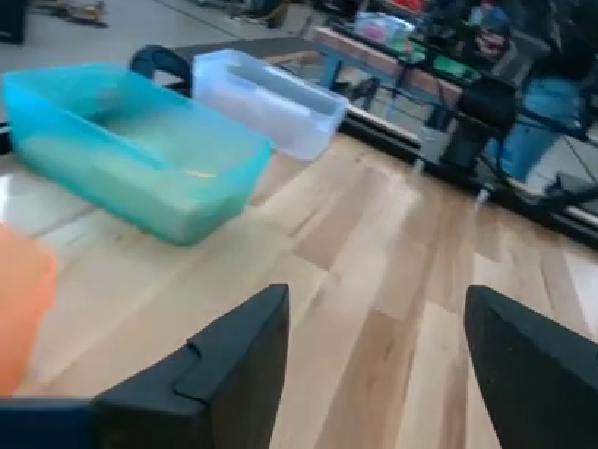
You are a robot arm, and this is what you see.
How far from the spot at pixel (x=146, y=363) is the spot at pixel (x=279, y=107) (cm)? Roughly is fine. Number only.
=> 38
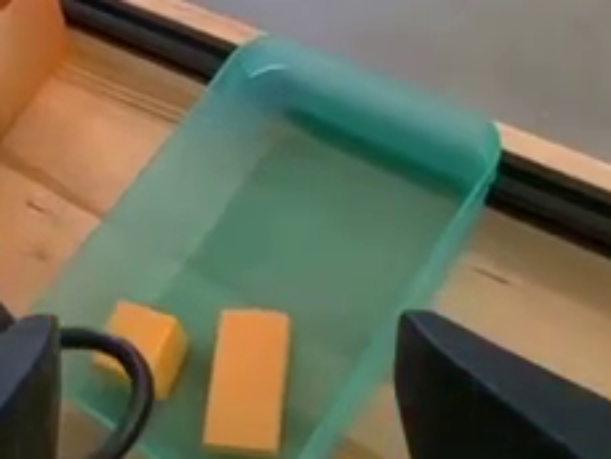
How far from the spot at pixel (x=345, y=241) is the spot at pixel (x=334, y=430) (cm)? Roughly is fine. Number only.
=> 10
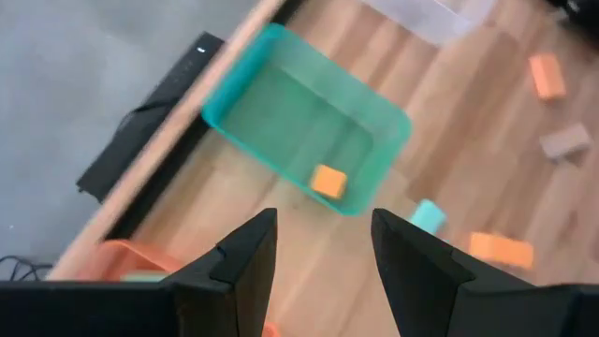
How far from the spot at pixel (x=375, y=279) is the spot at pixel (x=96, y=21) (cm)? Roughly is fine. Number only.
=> 153
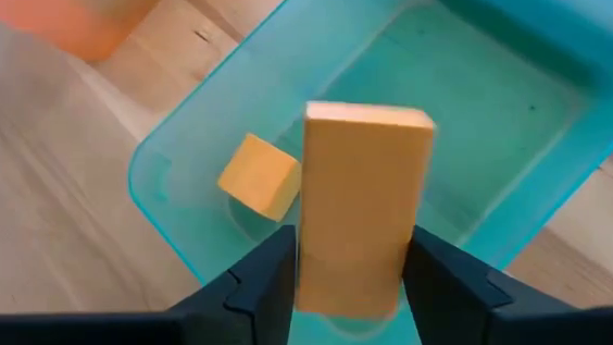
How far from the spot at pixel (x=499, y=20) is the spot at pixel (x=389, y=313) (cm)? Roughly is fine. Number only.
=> 16
